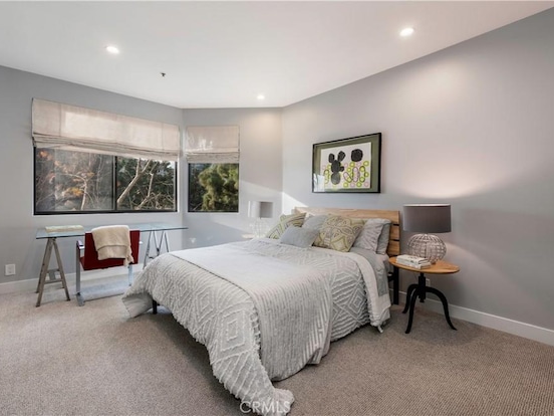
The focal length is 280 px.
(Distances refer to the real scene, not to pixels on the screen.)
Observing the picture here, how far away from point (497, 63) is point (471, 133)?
62cm

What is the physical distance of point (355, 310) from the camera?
7.74 ft

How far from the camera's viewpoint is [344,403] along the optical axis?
5.12 ft

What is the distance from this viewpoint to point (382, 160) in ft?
11.0

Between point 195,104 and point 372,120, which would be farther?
point 195,104

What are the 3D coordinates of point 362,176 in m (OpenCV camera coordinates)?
(1.10, -0.40, 3.52)

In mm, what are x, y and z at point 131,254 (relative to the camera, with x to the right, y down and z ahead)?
(-1701, 547, 3235)

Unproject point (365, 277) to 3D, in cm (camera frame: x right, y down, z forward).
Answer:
(79, 62, 244)

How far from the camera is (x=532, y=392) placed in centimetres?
168

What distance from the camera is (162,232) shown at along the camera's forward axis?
442 cm

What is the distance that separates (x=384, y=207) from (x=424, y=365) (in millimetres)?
1801

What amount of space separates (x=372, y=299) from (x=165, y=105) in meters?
4.22

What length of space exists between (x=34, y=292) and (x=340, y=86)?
4657mm

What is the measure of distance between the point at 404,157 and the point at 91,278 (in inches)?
173

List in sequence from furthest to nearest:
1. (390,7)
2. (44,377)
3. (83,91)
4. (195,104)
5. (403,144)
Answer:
(195,104)
(83,91)
(403,144)
(390,7)
(44,377)

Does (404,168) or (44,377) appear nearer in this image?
(44,377)

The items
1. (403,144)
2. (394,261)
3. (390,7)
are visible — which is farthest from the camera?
(403,144)

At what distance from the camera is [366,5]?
217 centimetres

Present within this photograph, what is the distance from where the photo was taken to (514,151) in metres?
2.40

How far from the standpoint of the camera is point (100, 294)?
3.28m

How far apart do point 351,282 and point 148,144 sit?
3704 mm

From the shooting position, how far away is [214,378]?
5.88 feet

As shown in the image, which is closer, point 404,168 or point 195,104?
point 404,168
